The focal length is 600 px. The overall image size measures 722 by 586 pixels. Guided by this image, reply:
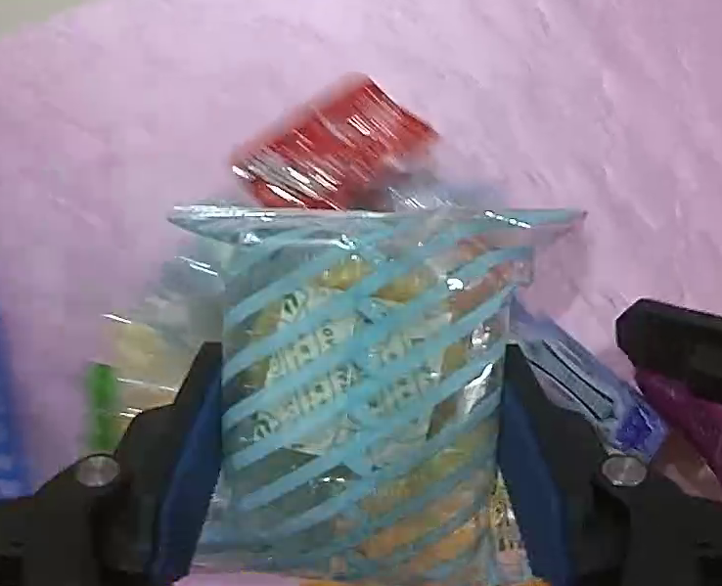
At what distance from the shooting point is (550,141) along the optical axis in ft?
0.755

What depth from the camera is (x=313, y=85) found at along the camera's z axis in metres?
0.240

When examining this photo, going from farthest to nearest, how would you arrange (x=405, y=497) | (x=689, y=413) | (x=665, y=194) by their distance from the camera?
(x=665, y=194), (x=689, y=413), (x=405, y=497)

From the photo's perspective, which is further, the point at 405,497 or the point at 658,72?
the point at 658,72

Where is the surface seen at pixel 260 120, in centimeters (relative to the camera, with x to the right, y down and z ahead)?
(-4.1, -7.0, 23.5)

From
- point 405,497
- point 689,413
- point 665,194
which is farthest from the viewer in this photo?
point 665,194

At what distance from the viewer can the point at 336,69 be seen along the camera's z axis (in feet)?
0.795

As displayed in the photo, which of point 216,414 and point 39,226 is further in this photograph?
point 39,226

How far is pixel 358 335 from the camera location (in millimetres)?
108

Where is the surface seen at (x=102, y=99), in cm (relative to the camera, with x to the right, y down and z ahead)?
(-11.6, -8.3, 23.9)

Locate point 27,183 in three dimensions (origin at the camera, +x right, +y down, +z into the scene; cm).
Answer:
(-14.3, -4.2, 22.6)

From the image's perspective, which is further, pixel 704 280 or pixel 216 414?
pixel 704 280

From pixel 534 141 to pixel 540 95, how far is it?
2.4 cm

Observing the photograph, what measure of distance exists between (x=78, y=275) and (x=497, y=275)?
16.9 cm

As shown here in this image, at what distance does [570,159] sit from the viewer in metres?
0.228

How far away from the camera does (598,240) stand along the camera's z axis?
21.7cm

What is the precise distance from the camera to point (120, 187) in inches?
8.87

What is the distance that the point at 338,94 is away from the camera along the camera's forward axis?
237 mm

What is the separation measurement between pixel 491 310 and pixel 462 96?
15.7 cm

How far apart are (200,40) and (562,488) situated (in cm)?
24.4

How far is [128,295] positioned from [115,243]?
23mm

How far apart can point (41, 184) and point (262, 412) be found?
18.0cm

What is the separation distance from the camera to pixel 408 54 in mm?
245
